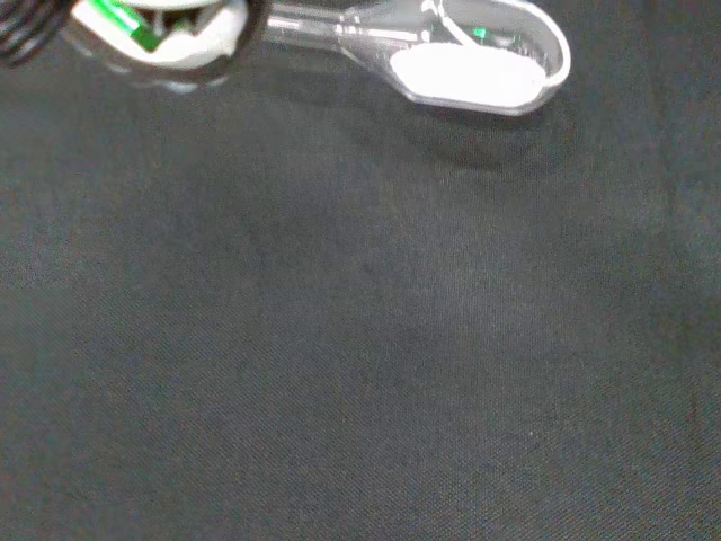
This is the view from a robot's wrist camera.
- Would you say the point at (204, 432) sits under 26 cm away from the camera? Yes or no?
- yes
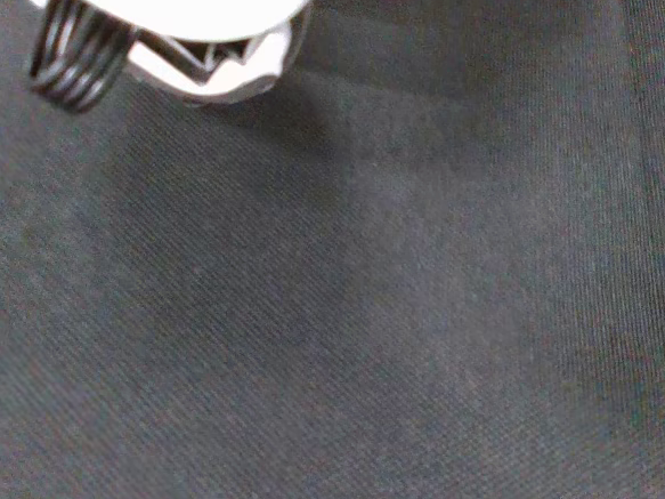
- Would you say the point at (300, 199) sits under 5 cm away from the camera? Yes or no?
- no
